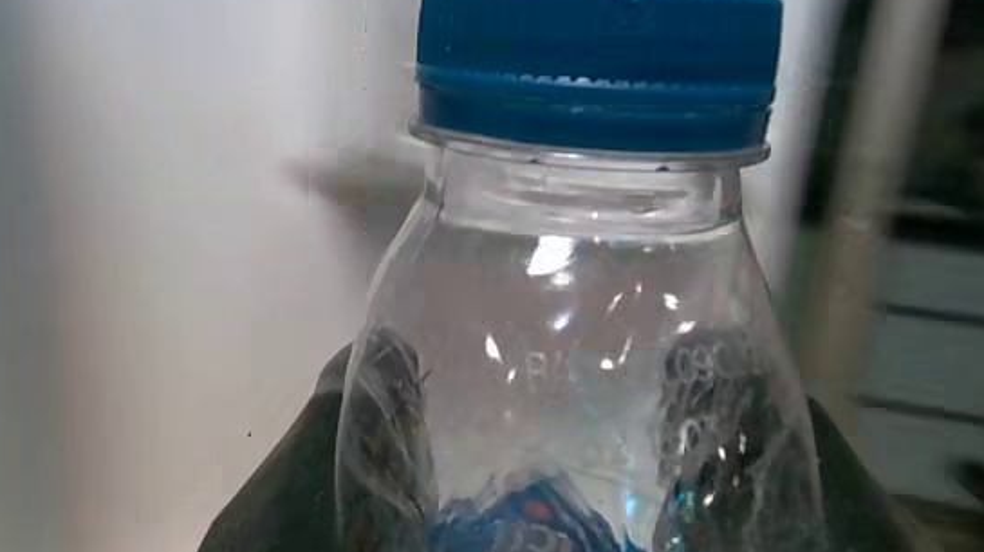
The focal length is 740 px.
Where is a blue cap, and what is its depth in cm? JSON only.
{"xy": [598, 33], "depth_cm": 5.7}
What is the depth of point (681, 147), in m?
0.062
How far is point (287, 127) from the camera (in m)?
0.235
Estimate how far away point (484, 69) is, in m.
0.061
